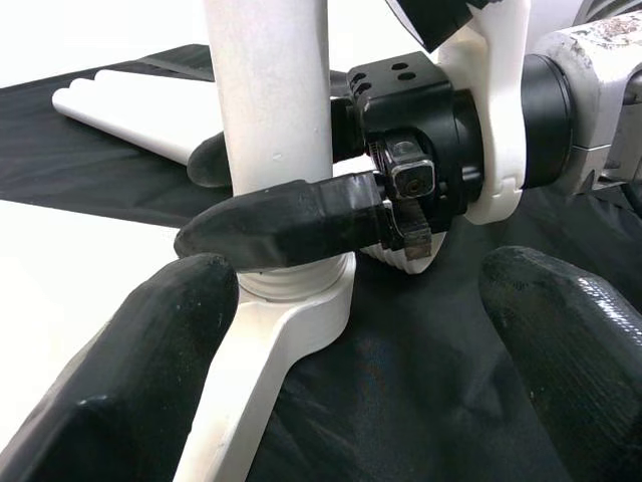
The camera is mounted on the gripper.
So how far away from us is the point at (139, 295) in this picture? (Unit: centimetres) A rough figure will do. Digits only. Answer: 7
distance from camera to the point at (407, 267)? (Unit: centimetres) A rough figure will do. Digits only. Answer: 21
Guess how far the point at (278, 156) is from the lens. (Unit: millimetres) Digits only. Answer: 129
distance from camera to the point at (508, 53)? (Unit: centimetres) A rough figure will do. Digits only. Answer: 11
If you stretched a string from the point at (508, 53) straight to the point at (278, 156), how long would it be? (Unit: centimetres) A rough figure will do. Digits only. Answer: 7
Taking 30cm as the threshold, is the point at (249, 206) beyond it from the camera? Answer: No
